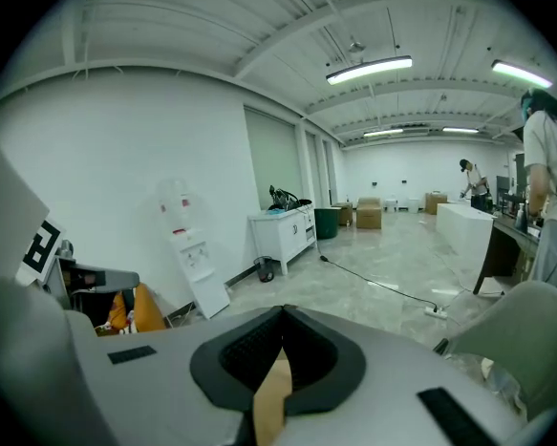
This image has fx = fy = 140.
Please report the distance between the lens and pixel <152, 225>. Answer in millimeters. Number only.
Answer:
1092
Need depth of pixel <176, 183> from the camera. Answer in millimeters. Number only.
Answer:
1074
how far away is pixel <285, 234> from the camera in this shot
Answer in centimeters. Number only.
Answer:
180
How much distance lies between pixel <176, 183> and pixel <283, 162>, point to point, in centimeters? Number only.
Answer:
213
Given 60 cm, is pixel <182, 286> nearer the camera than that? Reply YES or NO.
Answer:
NO
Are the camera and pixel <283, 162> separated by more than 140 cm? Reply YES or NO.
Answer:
YES
